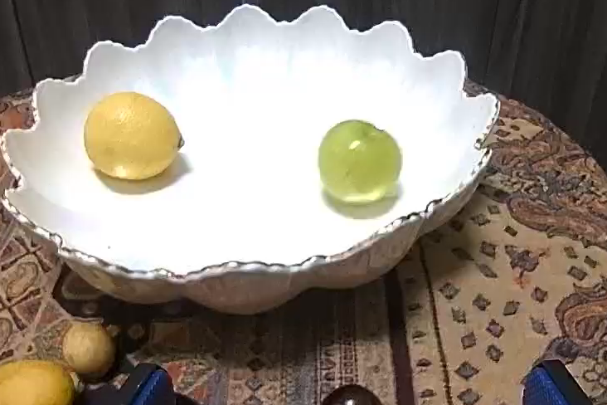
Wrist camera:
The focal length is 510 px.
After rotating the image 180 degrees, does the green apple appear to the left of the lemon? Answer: Yes
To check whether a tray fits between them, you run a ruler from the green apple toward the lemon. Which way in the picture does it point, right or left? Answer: Left
